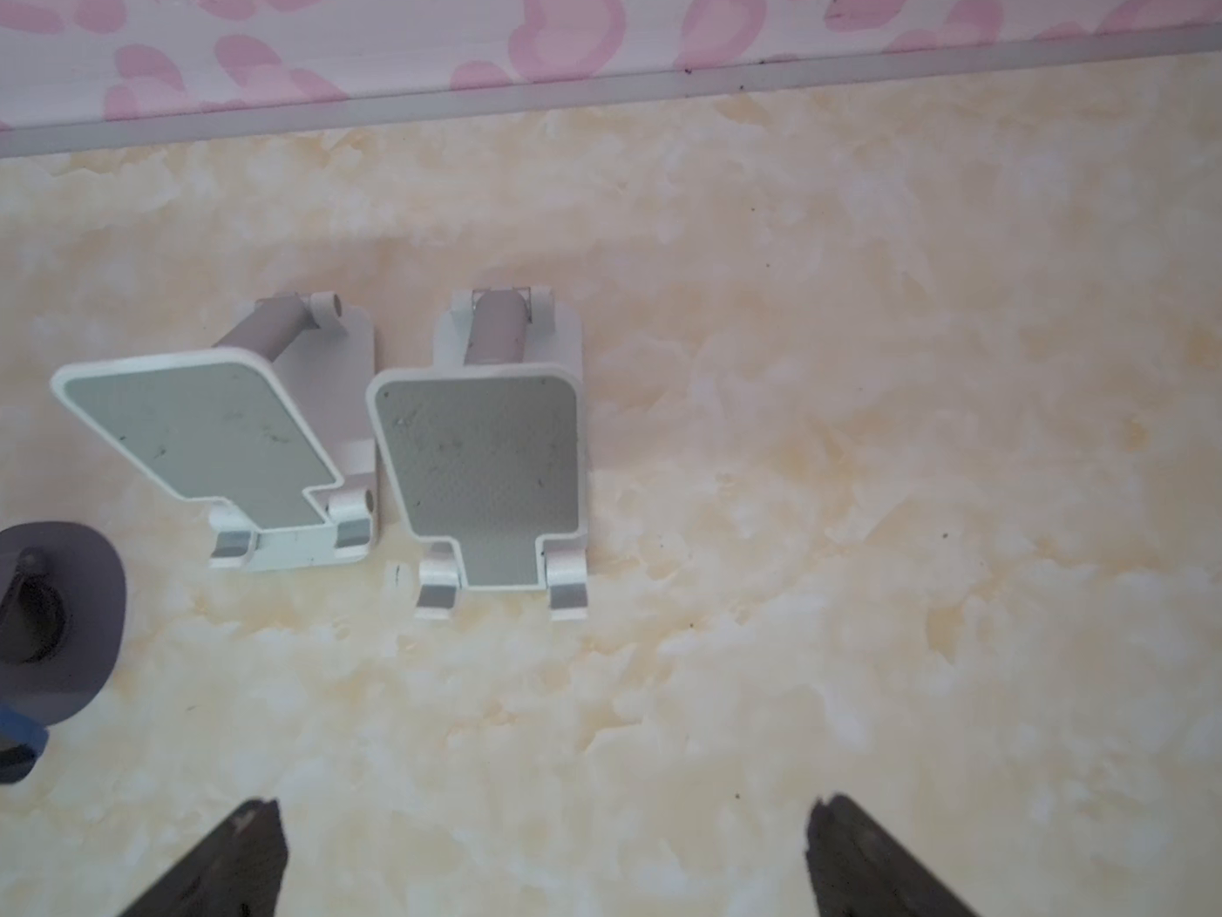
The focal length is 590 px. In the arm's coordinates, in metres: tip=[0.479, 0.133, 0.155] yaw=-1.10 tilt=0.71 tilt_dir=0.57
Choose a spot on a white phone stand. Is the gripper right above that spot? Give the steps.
White phone stand: at (478, 421)
Going straight down, the gripper lands at: (562, 723)
Error right in the image ≈ -0.021 m
Error up in the image ≈ 0.089 m
Image right, in the arm's axes = (cos(yaw), sin(yaw)) = (cos(-1.10), sin(-1.10)) = (0.454, -0.891)
Image up, in the arm's axes = (-sin(yaw), cos(yaw)) = (0.891, 0.454)
Move = error right × image right + error up × image up = -0.021 × (0.454, -0.891) + 0.089 × (0.891, 0.454) = (0.070, 0.059) m
Target = tip + move = (0.479, 0.133) + (0.070, 0.059) = (0.549, 0.192) m
Length of the move = √(0.070² + 0.059²) = 0.092 m
Lined up (within 0.02 m)? 0.092 ≥ 0.02, so no
